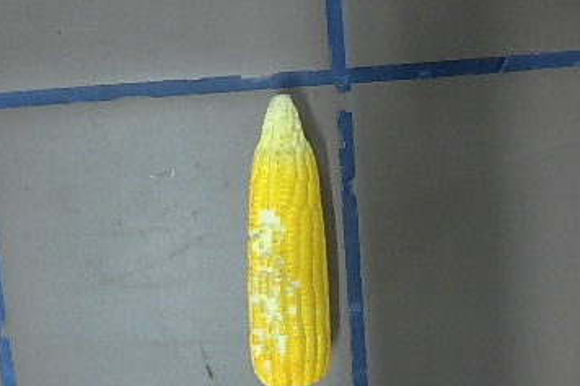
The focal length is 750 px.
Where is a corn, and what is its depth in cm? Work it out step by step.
Location: (290, 324)
Endpoints: (247, 243), (324, 241)
Apparent span = sqrt((324 - 247)^2 + (243 - 241)^2) = 77 px
Physical span: about 4.8 cm
Depth = focal length * physical span / apparent span = 750 * 4.8 / 77 = 46.8 cm
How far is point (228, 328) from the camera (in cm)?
51.7
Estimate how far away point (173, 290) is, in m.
0.511
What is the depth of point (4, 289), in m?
0.510
